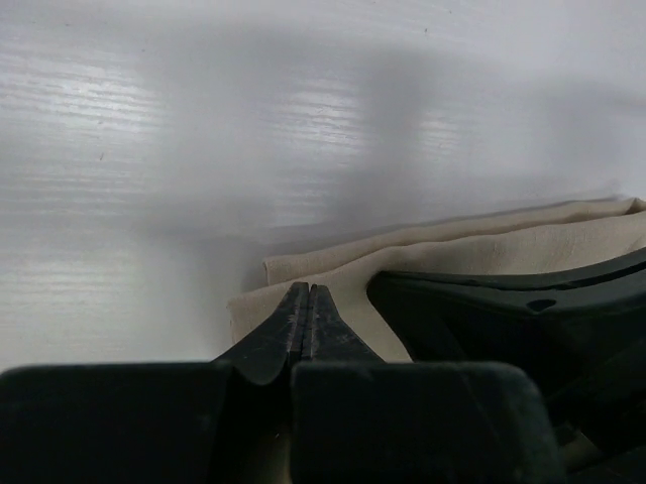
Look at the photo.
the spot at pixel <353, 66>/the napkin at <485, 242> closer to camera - the spot at pixel <353, 66>
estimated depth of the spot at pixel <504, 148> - 207 mm
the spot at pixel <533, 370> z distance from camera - 128 mm
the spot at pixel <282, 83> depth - 164 mm
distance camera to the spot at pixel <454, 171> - 203 mm
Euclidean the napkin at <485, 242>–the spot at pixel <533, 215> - 45 mm
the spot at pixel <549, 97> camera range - 205 mm
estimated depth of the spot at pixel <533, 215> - 226 mm
